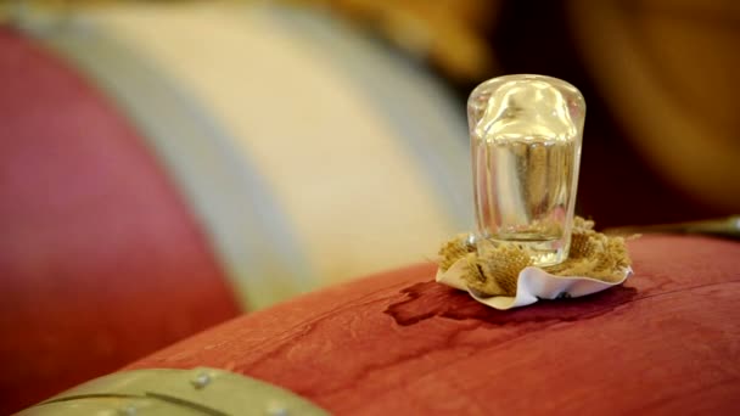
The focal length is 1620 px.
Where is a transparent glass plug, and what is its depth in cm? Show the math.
Location: (526, 163)
Edges: (523, 76), (538, 265)
Apparent size = sqrt((538 - 523)^2 + (265 - 76)^2) = 190 px
Physical size ≈ 9.0 cm
Depth = focal length * physical size / apparent size = 1620 * 9.0 / 190 = 76.7 cm
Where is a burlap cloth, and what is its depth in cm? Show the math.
Location: (515, 258)
Edges: (439, 268), (627, 253)
Apparent size = sqrt((627 - 439)^2 + (268 - 253)^2) = 189 px
Physical size ≈ 8.9 cm
Depth = focal length * physical size / apparent size = 1620 * 8.9 / 189 = 76.3 cm
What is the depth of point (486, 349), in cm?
72.2
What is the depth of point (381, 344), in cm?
73.3
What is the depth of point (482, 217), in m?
0.781
